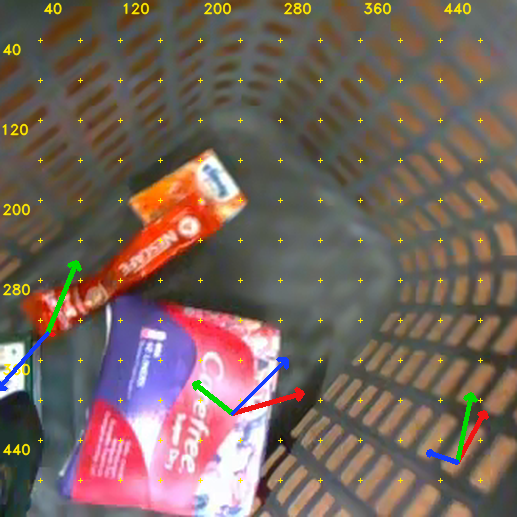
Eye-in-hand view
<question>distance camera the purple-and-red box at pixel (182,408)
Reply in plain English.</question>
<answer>I'd say 330 millimeters.</answer>
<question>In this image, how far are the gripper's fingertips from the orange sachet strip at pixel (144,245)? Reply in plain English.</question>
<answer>approx 293 millimeters</answer>
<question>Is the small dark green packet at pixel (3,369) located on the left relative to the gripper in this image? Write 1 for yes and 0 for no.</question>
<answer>1</answer>
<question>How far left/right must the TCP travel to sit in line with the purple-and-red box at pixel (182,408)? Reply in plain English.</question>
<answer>Best guess: 71 millimeters left.</answer>
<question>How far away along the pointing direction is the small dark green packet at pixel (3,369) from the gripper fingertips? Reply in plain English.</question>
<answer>It's 195 millimeters.</answer>
